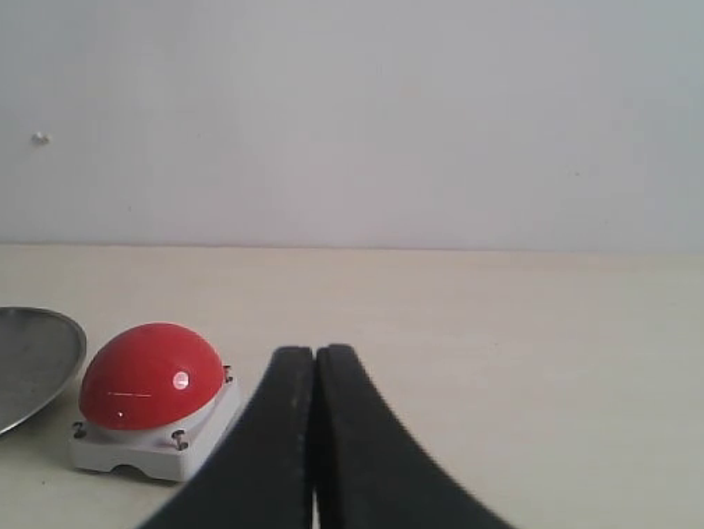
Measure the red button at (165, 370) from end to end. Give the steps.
True size ≈ 8.8 cm
Edge pixels: (80, 399), (216, 353)
Size in pixels = √((216 - 80)² + (399 - 353)²) = 144 px
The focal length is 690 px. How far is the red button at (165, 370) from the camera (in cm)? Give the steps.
Distance from the camera = focal length × true size / size in pixels = 690 × 8.8 / 144 = 42.2 cm
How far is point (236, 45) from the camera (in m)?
0.664
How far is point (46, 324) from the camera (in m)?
0.579
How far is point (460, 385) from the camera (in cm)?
49.2
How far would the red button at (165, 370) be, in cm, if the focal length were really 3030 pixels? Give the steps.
Distance from the camera = focal length × true size / size in pixels = 3030 × 8.8 / 144 = 185.2 cm
